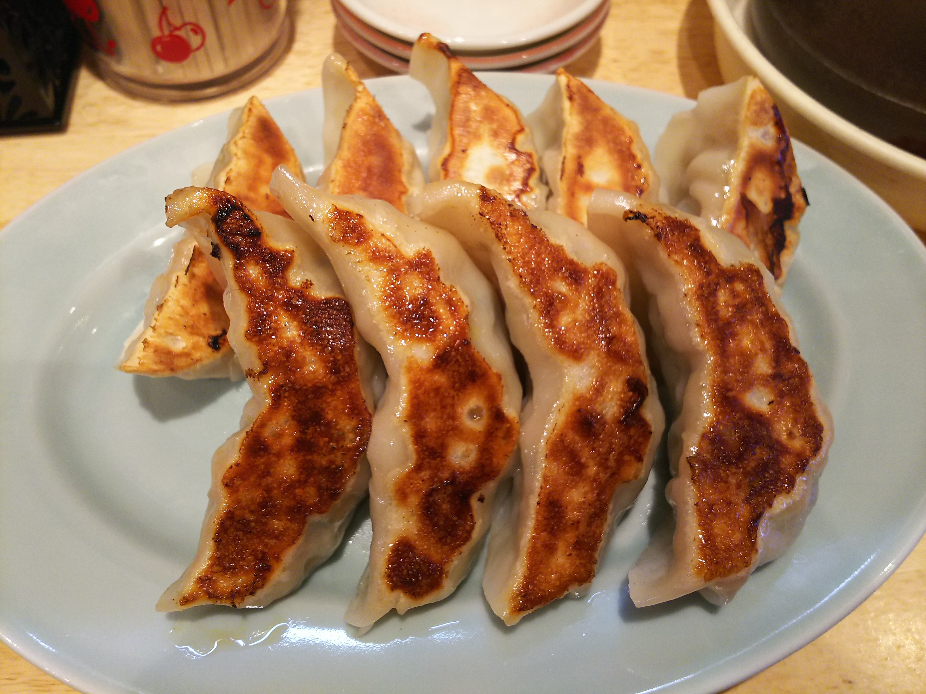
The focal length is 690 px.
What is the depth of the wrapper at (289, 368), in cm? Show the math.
Endpoints: (273, 213), (265, 606)
Actual size ≈ 8.9 cm
Size in the image = √((273 - 265)² + (606 - 213)²) = 393 px
Distance from the camera = focal length × actual size / size in the image = 690 × 8.9 / 393 = 15.6 cm
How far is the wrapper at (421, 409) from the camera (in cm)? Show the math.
Endpoints: (284, 169), (363, 629)
Actual size ≈ 10.7 cm
Size in the image = √((363 - 284)² + (629 - 169)²) = 467 px
Distance from the camera = focal length × actual size / size in the image = 690 × 10.7 / 467 = 15.8 cm
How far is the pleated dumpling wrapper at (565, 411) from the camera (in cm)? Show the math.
Endpoints: (465, 180), (540, 607)
Actual size ≈ 9.9 cm
Size in the image = √((540 - 465)² + (607 - 180)²) = 434 px
Distance from the camera = focal length × actual size / size in the image = 690 × 9.9 / 434 = 15.7 cm
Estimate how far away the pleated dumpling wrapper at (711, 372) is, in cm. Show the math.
Endpoints: (670, 205), (716, 603)
Actual size ≈ 9.1 cm
Size in the image = √((716 - 670)² + (603 - 205)²) = 401 px
Distance from the camera = focal length × actual size / size in the image = 690 × 9.1 / 401 = 15.7 cm
